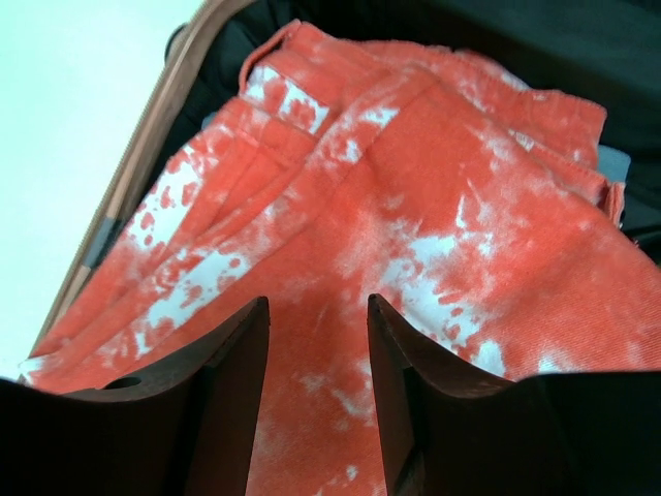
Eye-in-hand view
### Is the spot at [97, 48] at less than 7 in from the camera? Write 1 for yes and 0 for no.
0

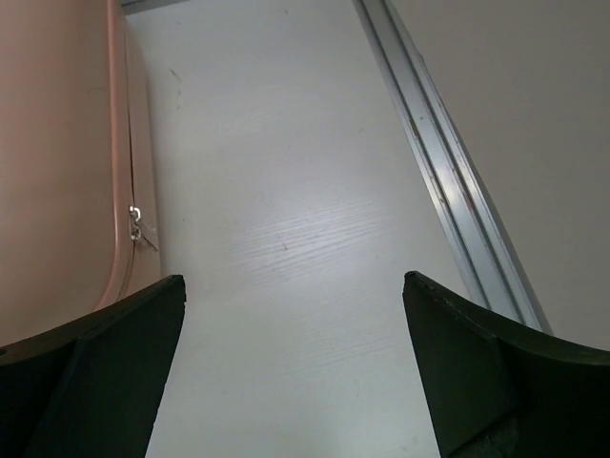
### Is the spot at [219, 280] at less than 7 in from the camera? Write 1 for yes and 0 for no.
0

